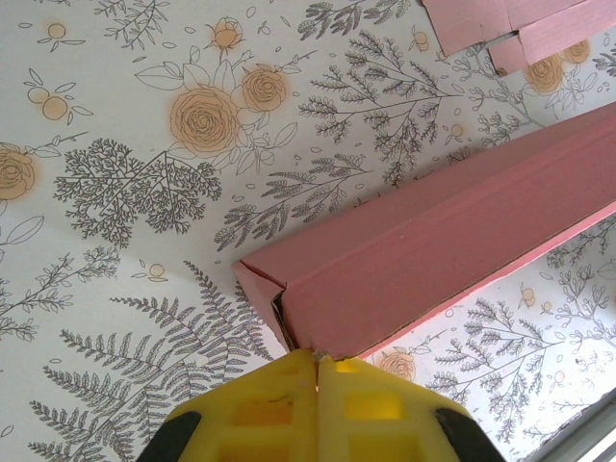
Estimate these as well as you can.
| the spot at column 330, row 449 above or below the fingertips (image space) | below |
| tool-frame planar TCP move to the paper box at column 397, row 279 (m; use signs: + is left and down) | -0.02, -0.02 |
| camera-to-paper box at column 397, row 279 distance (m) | 0.10 |
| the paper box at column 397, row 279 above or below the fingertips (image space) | above |
